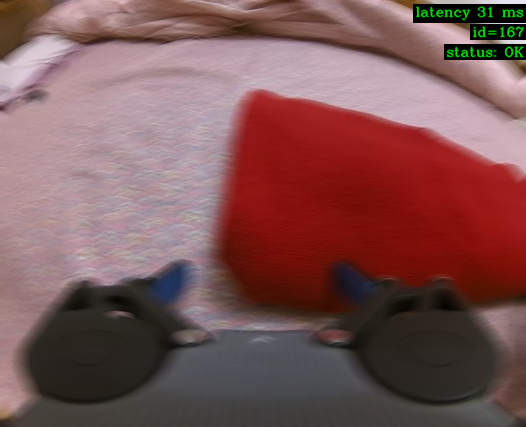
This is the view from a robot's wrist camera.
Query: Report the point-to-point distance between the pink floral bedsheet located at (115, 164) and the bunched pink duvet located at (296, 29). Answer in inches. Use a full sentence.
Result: Going straight from the pink floral bedsheet located at (115, 164) to the bunched pink duvet located at (296, 29) covers 19.7 inches.
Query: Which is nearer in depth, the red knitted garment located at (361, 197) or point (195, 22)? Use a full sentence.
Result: Comparing how far the red knitted garment located at (361, 197) and point (195, 22) are from the camera, the nearer is the red knitted garment located at (361, 197).
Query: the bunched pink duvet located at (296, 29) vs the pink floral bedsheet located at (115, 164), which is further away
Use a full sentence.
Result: Of the two, the bunched pink duvet located at (296, 29) and the pink floral bedsheet located at (115, 164), the farther is the bunched pink duvet.
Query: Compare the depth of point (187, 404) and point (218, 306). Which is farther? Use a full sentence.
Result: Between point (187, 404) and point (218, 306), the object deeper in the scene is point (218, 306).
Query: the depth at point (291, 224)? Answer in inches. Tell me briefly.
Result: From the lens, point (291, 224) is about 6.0 inches away.
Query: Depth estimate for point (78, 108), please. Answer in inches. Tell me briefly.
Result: Measured from the camera, point (78, 108) is 10.9 inches away.
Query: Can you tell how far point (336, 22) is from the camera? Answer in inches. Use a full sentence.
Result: As far as I can tell, point (336, 22) is 17.5 inches from the camera.
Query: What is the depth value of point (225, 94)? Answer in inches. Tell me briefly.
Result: The z-distance from the camera to point (225, 94) is 11.9 inches.
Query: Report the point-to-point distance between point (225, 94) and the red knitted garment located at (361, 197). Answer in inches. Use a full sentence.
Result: The estimated distance from the red knitted garment located at (361, 197) to point (225, 94) is 9.0 inches.
